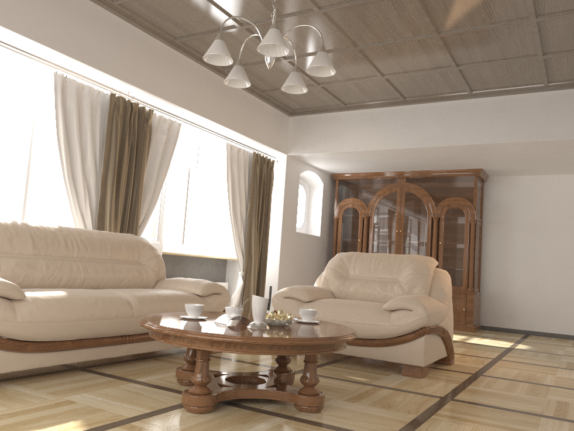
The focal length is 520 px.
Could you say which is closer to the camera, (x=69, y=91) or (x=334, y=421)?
(x=334, y=421)

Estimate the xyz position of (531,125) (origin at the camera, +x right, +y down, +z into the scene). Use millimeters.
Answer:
(2741, -1013, 5802)

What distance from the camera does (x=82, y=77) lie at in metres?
4.51

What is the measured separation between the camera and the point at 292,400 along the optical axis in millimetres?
2569

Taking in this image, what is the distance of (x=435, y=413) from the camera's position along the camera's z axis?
8.87ft

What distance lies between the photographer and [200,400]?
2389mm

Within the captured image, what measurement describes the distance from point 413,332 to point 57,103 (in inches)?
135

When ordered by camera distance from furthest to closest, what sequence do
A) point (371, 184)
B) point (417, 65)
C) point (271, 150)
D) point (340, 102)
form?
point (371, 184) → point (271, 150) → point (340, 102) → point (417, 65)

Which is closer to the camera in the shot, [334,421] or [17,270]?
[334,421]

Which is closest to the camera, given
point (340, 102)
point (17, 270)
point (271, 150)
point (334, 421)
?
point (334, 421)

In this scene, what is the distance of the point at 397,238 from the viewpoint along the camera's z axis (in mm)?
7893

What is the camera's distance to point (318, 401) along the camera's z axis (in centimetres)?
254

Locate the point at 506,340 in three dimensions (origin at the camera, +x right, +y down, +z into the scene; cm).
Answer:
(272, 155, 641)

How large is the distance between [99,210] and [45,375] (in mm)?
1993

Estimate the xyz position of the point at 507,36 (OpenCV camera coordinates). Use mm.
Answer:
(1975, -1605, 4655)

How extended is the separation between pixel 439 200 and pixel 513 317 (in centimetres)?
198

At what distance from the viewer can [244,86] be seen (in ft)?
10.7

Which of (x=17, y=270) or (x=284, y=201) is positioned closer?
(x=17, y=270)

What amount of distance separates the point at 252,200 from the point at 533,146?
347 centimetres

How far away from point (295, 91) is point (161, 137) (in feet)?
8.32

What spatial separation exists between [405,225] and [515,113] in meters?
2.49

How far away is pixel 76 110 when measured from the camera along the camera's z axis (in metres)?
4.52

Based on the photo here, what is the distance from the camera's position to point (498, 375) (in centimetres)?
393
